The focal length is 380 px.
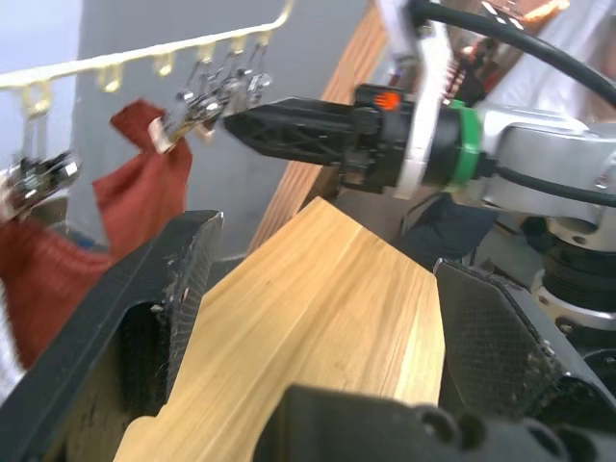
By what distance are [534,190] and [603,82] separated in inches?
2.13

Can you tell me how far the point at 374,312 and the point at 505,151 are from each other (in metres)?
0.358

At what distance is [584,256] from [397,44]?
166 mm

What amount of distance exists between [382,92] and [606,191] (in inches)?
4.76

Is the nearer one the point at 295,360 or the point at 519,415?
the point at 519,415

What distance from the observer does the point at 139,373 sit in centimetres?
6.5

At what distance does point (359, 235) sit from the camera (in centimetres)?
63.5

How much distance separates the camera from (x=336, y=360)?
448mm

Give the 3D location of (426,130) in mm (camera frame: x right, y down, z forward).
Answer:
(60, -50, 188)

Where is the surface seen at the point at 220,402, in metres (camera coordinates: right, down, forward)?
(-0.086, 0.170, 0.376)

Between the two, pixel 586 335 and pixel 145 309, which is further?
pixel 586 335

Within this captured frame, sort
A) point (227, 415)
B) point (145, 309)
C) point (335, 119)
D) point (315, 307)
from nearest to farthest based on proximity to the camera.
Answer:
1. point (145, 309)
2. point (335, 119)
3. point (227, 415)
4. point (315, 307)

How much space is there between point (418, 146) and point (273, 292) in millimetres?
355

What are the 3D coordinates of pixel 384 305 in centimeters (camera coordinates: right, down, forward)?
(10.7, 10.3, 52.6)

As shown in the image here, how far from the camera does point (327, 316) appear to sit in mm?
497

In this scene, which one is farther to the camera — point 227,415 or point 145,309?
point 227,415

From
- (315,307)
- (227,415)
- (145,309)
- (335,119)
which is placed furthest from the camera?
(315,307)

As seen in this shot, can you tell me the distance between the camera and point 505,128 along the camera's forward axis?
0.618 ft

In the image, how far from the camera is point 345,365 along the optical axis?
0.445 metres

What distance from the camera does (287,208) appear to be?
1.958ft

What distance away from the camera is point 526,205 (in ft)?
0.655

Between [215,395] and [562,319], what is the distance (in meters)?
0.312

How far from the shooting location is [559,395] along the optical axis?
0.202 ft
